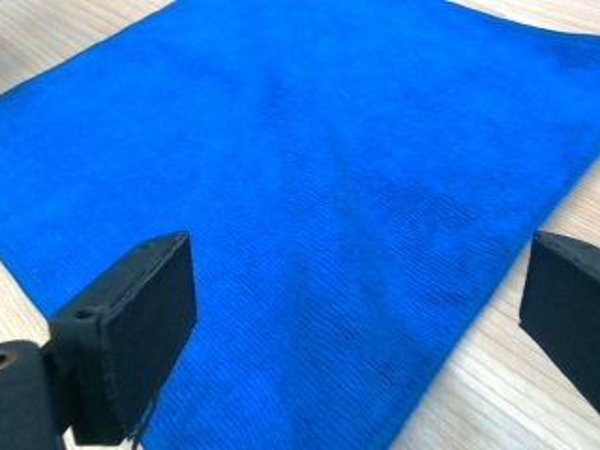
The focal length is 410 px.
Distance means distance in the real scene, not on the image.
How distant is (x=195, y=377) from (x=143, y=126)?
0.480 feet

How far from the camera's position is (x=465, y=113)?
21.0 centimetres

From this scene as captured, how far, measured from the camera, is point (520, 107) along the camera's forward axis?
0.208m

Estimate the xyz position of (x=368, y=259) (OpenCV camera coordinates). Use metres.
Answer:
(0.029, 0.015, 0.170)

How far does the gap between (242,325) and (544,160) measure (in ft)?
0.518

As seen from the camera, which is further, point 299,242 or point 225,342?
point 299,242

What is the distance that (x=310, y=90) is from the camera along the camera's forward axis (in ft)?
0.760

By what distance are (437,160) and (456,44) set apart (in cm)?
9.7

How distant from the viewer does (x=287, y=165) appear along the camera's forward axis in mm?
202

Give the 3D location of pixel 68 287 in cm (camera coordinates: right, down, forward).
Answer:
(-9.9, 2.7, 17.9)

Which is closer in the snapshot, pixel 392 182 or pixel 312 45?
pixel 392 182

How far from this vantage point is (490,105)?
0.211m

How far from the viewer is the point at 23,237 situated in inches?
7.77

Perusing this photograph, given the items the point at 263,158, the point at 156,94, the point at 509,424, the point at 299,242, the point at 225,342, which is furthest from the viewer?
the point at 156,94

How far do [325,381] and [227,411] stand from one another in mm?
35

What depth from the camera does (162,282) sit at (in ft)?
0.272

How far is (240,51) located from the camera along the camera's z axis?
26.1 cm

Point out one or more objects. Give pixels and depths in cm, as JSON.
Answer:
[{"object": "cloth", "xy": [302, 188], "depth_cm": 19.4}]
